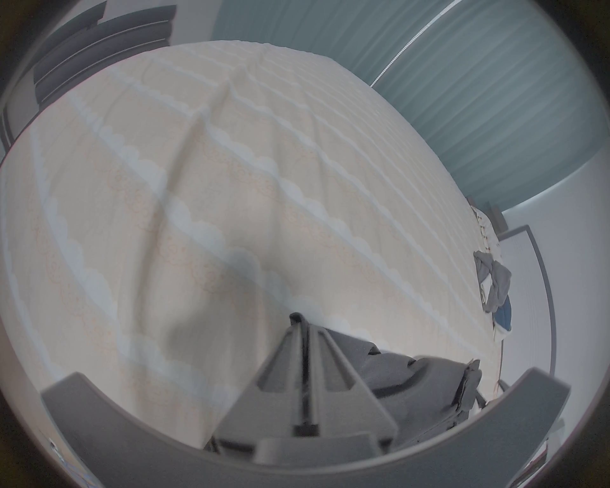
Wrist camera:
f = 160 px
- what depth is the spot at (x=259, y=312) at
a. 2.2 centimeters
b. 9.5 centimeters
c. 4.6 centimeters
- b. 9.5 centimeters
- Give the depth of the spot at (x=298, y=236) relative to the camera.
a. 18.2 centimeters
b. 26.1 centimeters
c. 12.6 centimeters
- c. 12.6 centimeters
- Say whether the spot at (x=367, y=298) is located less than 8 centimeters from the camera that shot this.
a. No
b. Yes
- a. No
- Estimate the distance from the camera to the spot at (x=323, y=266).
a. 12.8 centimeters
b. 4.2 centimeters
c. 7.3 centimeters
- a. 12.8 centimeters
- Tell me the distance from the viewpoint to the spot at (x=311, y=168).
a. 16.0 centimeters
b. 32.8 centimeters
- a. 16.0 centimeters
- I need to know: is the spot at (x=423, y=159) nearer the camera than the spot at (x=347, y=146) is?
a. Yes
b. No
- b. No
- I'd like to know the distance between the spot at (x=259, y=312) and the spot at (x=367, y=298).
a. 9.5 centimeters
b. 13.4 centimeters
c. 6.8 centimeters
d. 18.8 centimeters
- a. 9.5 centimeters
